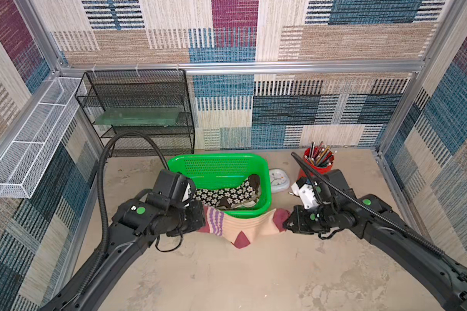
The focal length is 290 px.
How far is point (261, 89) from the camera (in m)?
1.05
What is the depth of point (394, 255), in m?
0.52
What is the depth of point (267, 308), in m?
0.85
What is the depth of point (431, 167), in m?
0.97
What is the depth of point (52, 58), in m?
0.91
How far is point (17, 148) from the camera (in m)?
0.73
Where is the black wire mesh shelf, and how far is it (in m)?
(137, 110), 1.085 m
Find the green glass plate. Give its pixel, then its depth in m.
(165, 116), 1.086 m
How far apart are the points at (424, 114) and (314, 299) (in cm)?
72.4
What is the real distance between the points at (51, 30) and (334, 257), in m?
1.11
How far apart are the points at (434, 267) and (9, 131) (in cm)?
96.3
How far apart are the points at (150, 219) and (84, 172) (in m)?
0.76
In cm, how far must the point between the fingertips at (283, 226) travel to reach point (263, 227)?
5.6
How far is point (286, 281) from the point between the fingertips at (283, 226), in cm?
19.7
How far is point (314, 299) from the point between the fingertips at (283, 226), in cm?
24.9
